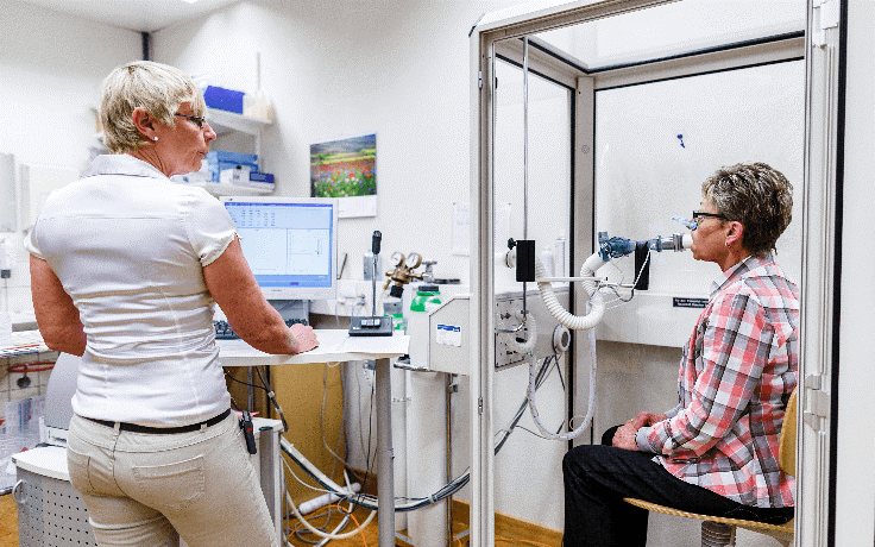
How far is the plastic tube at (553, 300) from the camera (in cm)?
172.6
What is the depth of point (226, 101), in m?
2.90
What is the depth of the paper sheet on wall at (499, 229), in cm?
243.9
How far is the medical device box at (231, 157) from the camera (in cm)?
302.0
